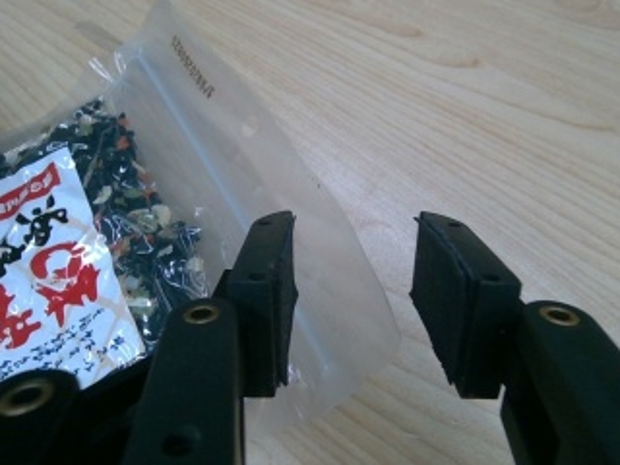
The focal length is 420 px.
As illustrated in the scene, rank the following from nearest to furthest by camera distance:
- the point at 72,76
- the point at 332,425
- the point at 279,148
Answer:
the point at 332,425 → the point at 279,148 → the point at 72,76

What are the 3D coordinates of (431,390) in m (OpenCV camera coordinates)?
(0.041, 0.053, 0.140)

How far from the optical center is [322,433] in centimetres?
13.7

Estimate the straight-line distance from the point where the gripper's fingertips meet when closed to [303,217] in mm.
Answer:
61

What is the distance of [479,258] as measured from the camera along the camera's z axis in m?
0.080

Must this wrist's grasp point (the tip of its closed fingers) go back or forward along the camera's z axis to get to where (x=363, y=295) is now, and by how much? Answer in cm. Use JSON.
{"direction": "forward", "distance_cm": 4.3}

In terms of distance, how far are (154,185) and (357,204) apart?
88mm

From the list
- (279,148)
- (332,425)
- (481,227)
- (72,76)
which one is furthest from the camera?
(72,76)

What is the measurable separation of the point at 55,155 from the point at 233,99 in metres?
0.079

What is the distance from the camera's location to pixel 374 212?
16.9 cm

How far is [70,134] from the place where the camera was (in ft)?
0.583

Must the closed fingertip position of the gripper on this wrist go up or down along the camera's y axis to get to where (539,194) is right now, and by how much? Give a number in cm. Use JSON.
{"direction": "up", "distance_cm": 2.2}

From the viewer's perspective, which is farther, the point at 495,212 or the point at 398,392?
the point at 495,212

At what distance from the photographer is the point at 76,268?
14.7 cm

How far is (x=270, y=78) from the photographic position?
0.203m

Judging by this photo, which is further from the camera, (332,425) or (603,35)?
(603,35)

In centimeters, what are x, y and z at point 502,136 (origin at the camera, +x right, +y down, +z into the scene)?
(8.3, -4.1, 17.8)

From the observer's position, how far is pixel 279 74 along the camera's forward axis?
20.4cm

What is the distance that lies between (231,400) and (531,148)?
0.169 metres

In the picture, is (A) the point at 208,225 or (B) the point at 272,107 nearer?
(A) the point at 208,225

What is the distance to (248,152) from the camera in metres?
0.187

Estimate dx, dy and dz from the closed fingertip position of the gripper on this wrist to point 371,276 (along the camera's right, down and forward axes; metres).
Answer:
(0.012, 0.010, 0.046)

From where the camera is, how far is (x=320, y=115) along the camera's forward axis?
0.627 ft

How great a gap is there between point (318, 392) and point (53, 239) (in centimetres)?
10.9

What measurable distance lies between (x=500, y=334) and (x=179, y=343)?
0.055 meters

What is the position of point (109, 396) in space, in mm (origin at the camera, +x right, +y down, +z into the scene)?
(-31, 25, 65)

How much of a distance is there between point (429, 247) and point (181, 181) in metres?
0.124
